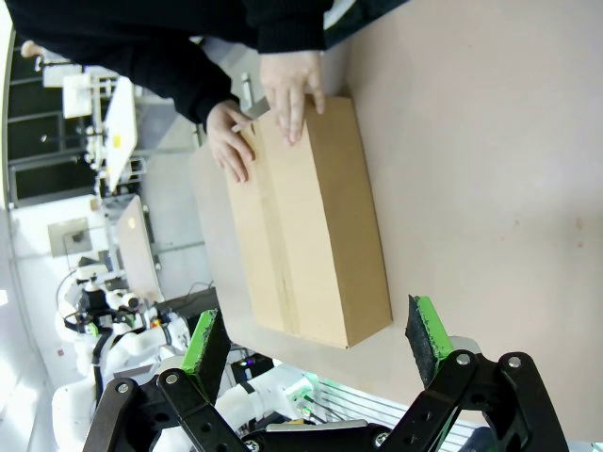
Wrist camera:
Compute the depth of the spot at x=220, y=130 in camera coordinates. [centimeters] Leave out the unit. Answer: 50.2
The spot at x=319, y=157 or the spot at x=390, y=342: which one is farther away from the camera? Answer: spot at x=390, y=342
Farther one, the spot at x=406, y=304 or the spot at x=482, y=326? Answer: spot at x=406, y=304
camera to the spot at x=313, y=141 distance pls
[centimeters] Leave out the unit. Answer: 41.8
